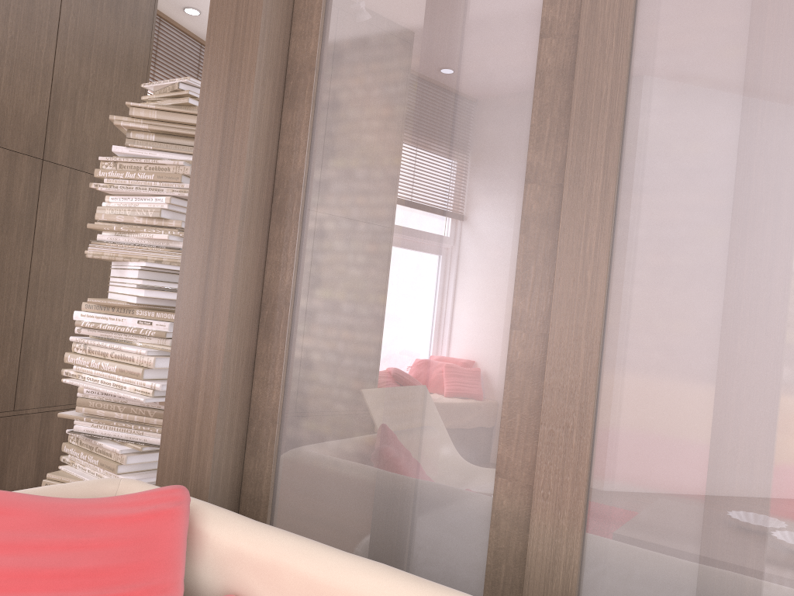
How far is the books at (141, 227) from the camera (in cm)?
295.7
